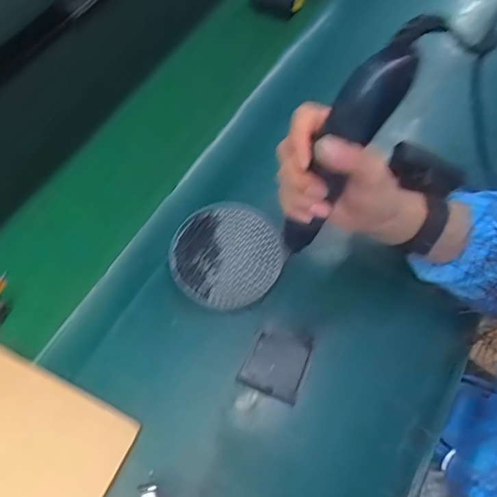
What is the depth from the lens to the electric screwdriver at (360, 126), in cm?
34.8
